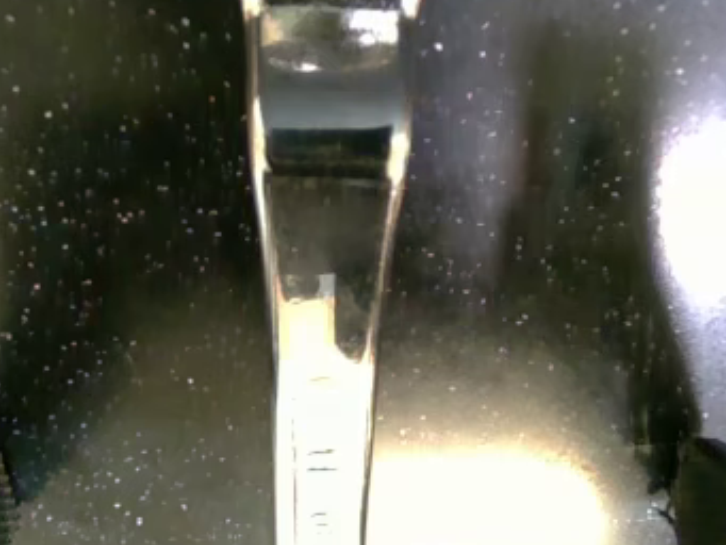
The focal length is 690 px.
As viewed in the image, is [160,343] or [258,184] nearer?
[258,184]

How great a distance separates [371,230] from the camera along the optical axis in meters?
0.068

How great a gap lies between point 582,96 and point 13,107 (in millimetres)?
63

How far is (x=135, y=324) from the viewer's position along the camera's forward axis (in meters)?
0.087

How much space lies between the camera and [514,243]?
3.34 inches

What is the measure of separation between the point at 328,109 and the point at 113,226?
3.2 cm

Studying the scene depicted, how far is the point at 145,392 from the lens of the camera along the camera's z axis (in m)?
0.091

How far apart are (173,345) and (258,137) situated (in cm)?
3.5

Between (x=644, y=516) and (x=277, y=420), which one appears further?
(x=644, y=516)

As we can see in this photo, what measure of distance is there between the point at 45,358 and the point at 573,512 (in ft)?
0.256

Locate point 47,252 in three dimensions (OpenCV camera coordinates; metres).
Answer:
(-0.038, -0.002, 0.081)

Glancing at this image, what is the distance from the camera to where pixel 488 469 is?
3.97 inches

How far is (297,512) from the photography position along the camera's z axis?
0.086 meters

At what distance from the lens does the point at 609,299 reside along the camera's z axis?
89 mm

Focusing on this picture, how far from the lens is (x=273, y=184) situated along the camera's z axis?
66 mm

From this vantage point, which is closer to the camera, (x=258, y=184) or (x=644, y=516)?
(x=258, y=184)

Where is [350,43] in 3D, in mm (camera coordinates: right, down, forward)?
(-1, -22, 64)

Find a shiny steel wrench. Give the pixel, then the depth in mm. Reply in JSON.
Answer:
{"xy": [324, 275], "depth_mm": 70}
